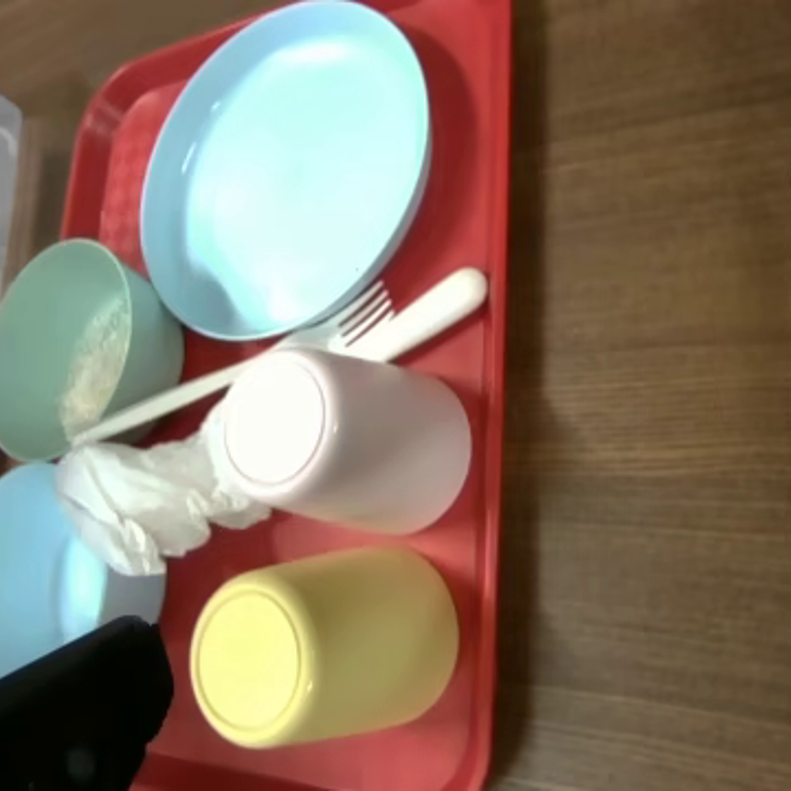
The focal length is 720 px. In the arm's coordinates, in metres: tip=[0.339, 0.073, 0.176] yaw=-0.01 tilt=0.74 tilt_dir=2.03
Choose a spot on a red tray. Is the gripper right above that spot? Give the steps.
Red tray: at (422, 756)
Spot straight below the gripper: (691, 592)
Error right in the image ≈ -0.110 m
Error up in the image ≈ -0.068 m
Image right, in the arm's axes = (cos(yaw), sin(yaw)) = (cos(-0.01), sin(-0.01)) = (1.000, -0.010)
Image up, in the arm's axes = (-sin(yaw), cos(yaw)) = (0.010, 1.000)
Move = error right × image right + error up × image up = -0.110 × (1.000, -0.010) + (-0.068) × (0.010, 1.000) = (-0.111, -0.067) m
New position = tip + move = (0.339, 0.073) + (-0.111, -0.067) = (0.228, 0.006) m
Length of the move = √((-0.111)² + (-0.067)²) = 0.130 m
Lined up (within 0.02 m)? 0.130 ≥ 0.02, so no
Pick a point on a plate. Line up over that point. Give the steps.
Plate: at (291, 154)
Spot straight below the gripper: (691, 592)
Error right in the image ≈ -0.200 m
Error up in the image ≈ 0.223 m
Image right, in the arm's axes = (cos(yaw), sin(yaw)) = (cos(-0.01), sin(-0.01)) = (1.000, -0.010)
Image up, in the arm's axes = (-sin(yaw), cos(yaw)) = (0.010, 1.000)
Move = error right × image right + error up × image up = -0.200 × (1.000, -0.010) + 0.223 × (0.010, 1.000) = (-0.198, 0.225) m
New position = tip + move = (0.339, 0.073) + (-0.198, 0.225) = (0.141, 0.298) m
Length of the move = √((-0.198)² + 0.225²) = 0.300 m
Lined up before the move (within 0.02 m)? 0.300 ≥ 0.02, so no
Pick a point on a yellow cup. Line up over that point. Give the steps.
Yellow cup: at (324, 644)
Spot straight below the gripper: (691, 592)
Error right in the image ≈ -0.106 m
Error up in the image ≈ -0.016 m
Image right, in the arm's axes = (cos(yaw), sin(yaw)) = (cos(-0.01), sin(-0.01)) = (1.000, -0.010)
Image up, in the arm's axes = (-sin(yaw), cos(yaw)) = (0.010, 1.000)
Move = error right × image right + error up × image up = -0.106 × (1.000, -0.010) + (-0.016) × (0.010, 1.000) = (-0.106, -0.015) m
New position = tip + move = (0.339, 0.073) + (-0.106, -0.015) = (0.233, 0.058) m
Length of the move = √((-0.106)² + (-0.015)²) = 0.107 m
Lined up before the move (within 0.02 m)? 0.107 ≥ 0.02, so no
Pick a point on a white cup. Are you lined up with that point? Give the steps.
White cup: at (339, 447)
Spot straight below the gripper: (691, 592)
Error right in the image ≈ -0.102 m
Error up in the image ≈ 0.048 m
Image right, in the arm's axes = (cos(yaw), sin(yaw)) = (cos(-0.01), sin(-0.01)) = (1.000, -0.010)
Image up, in the arm's axes = (-sin(yaw), cos(yaw)) = (0.010, 1.000)
Move = error right × image right + error up × image up = -0.102 × (1.000, -0.010) + 0.048 × (0.010, 1.000) = (-0.102, 0.049) m
New position = tip + move = (0.339, 0.073) + (-0.102, 0.049) = (0.237, 0.122) m
Length of the move = √((-0.102)² + 0.049²) = 0.113 m
Lined up (within 0.02 m)? 0.113 ≥ 0.02, so no
